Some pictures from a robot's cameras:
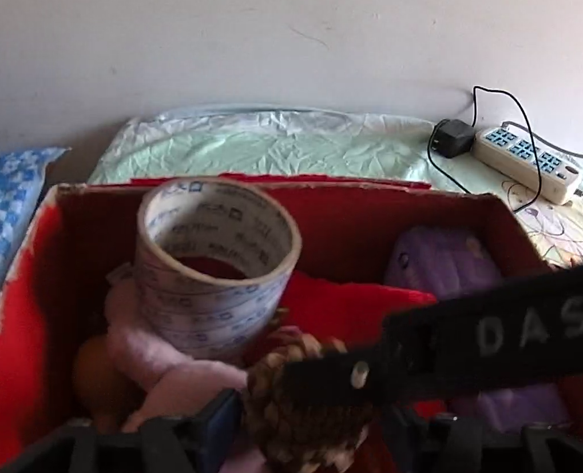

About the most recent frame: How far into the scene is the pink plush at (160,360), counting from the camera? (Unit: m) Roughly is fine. That's 0.19 m.
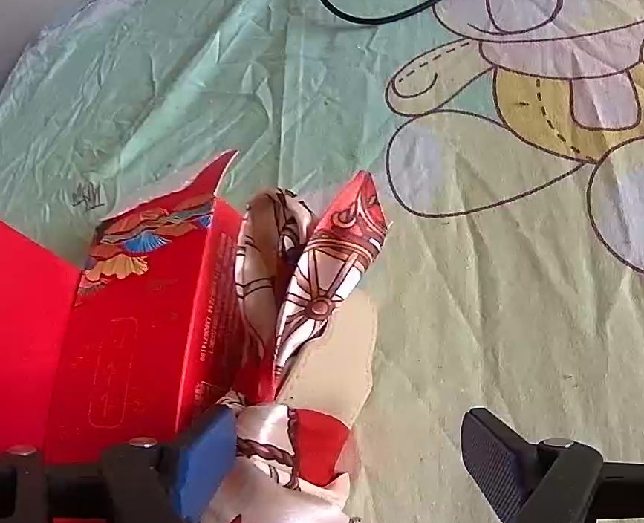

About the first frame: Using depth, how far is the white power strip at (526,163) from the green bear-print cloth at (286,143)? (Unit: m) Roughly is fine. Just about 0.33 m.
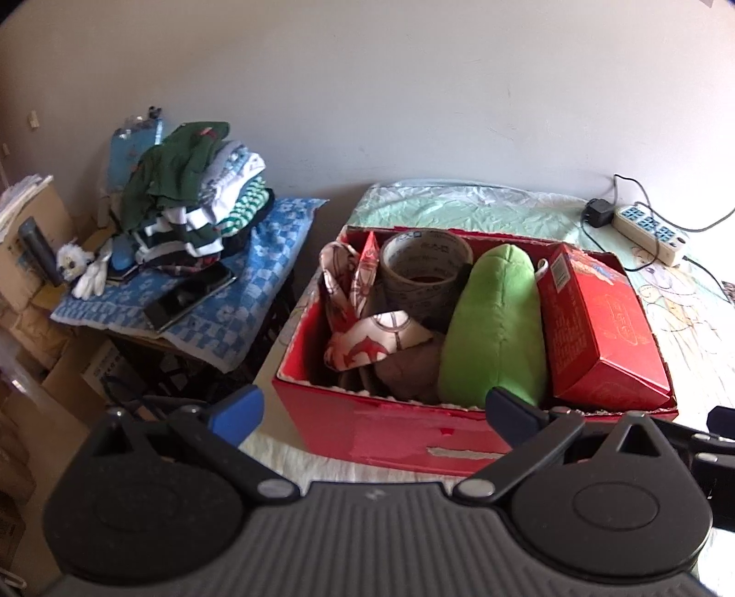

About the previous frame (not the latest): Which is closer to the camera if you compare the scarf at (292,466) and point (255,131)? The scarf at (292,466) is the nearer one.
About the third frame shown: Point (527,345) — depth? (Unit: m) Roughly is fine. I'd estimate 0.20 m.
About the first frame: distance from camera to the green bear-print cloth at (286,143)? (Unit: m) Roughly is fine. Approximately 0.55 m.
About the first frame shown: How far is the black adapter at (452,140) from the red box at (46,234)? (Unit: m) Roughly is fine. Just about 0.51 m.
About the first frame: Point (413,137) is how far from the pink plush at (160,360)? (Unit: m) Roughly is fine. My estimate is 0.51 m.
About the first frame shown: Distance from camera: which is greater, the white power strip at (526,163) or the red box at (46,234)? The white power strip.
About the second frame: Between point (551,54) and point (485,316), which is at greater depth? Point (551,54) lies farther out.
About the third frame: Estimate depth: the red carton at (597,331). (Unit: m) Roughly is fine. Maybe 0.17 m.
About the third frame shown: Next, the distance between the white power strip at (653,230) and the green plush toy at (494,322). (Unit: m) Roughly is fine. Around 0.55 m, point to point.
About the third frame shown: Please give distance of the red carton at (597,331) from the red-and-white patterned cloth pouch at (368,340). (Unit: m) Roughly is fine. My estimate is 0.15 m.
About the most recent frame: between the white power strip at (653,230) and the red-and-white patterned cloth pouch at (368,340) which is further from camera The white power strip is further.
